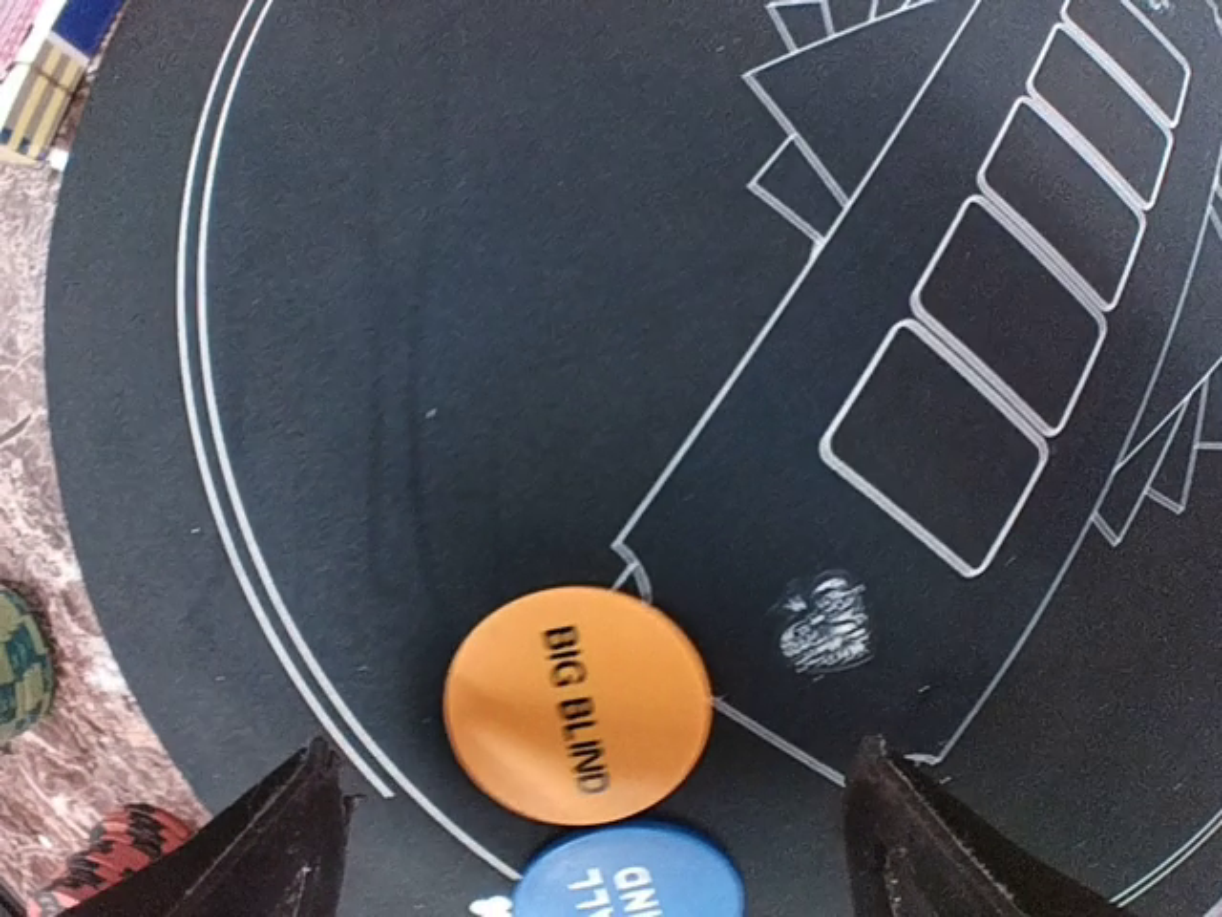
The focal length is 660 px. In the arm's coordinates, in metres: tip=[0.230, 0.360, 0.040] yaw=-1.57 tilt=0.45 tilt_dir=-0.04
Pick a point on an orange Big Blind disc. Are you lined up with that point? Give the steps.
Orange Big Blind disc: pixel (579, 698)
Where the gripper would land: (594, 742)
Offset right in the picture ≈ -0.003 m
Offset up in the picture ≈ 0.009 m
Picture right, in the arm's axes = (cos(yaw), sin(yaw)) = (cos(-1.57), sin(-1.57)) = (0.001, -1.000)
Picture up, in the arm's axes = (-sin(yaw), cos(yaw)) = (1.000, 0.001)
Move = offset right × picture right + offset up × picture up = -0.003 × (0.001, -1.000) + 0.009 × (1.000, 0.001) = (0.009, 0.003) m
New position = tip + move = (0.230, 0.360) + (0.009, 0.003) = (0.239, 0.363) m
Length of the move = √(0.009² + 0.003²) = 0.009 m
Lined up (within 0.02 m)? 0.009 < 0.02, so yes
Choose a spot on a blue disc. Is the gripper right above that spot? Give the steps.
Blue disc: pixel (634, 870)
Where the gripper would land: (594, 742)
Offset right in the picture ≈ 0.008 m
Offset up in the picture ≈ -0.032 m
Picture right, in the arm's axes = (cos(yaw), sin(yaw)) = (cos(-1.57), sin(-1.57)) = (0.001, -1.000)
Picture up, in the arm's axes = (-sin(yaw), cos(yaw)) = (1.000, 0.001)
Move = offset right × picture right + offset up × picture up = 0.008 × (0.001, -1.000) + (-0.032) × (1.000, 0.001) = (-0.032, -0.008) m
New position = tip + move = (0.230, 0.360) + (-0.032, -0.008) = (0.198, 0.352) m
Length of the move = √((-0.032)² + (-0.008)²) = 0.033 m
Lined up (within 0.02 m)? 0.033 ≥ 0.02, so no
